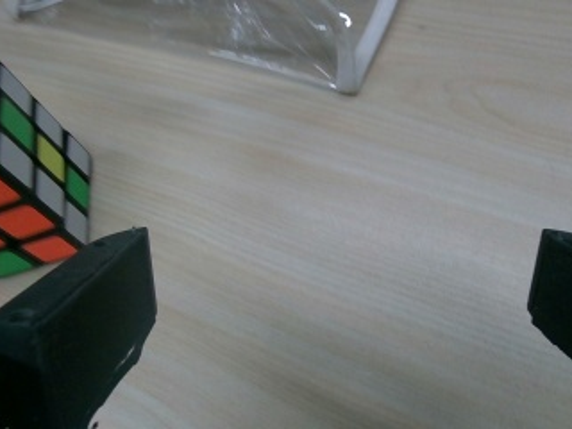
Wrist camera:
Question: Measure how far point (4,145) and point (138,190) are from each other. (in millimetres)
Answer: 58 millimetres.

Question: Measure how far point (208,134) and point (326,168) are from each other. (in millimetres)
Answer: 63 millimetres.

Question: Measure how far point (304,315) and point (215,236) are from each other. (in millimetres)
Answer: 50 millimetres.

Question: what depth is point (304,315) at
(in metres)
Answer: 0.140 metres.

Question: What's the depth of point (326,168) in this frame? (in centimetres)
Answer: 17.2 centimetres.

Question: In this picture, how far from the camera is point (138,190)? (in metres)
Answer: 0.181 metres.

